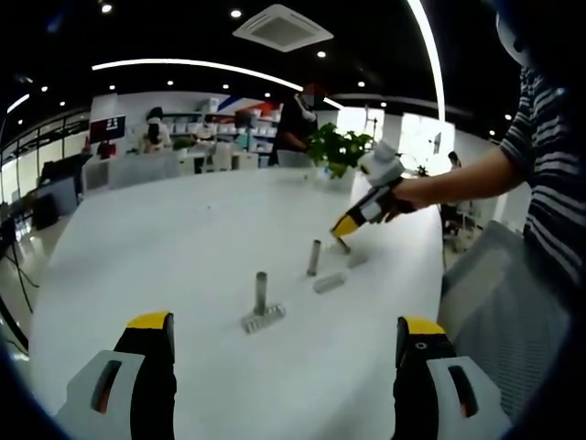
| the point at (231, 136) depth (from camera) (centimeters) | 436.0 |
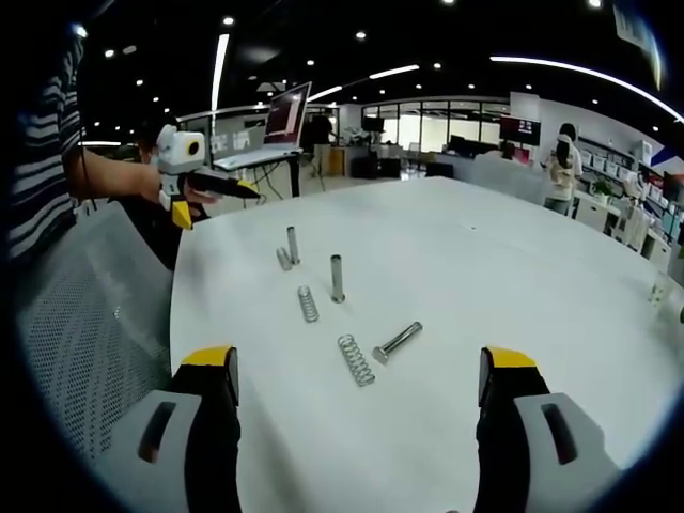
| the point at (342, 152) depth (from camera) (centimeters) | 487.0 |
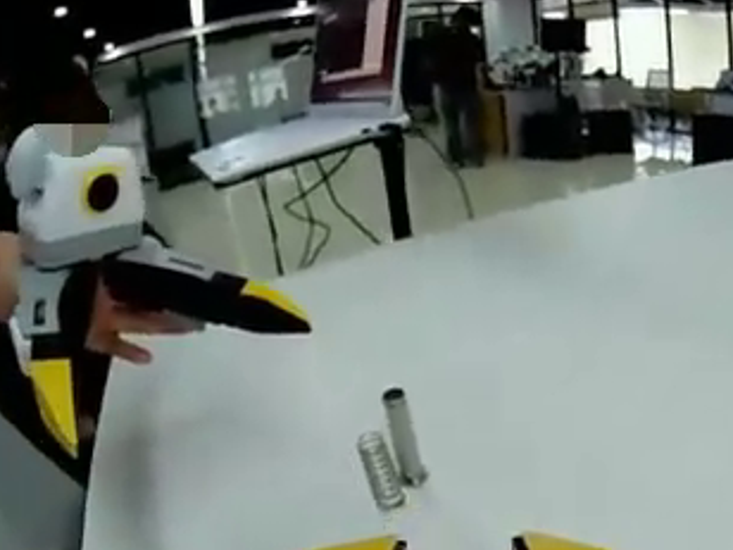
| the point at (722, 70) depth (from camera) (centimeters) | 400.3 |
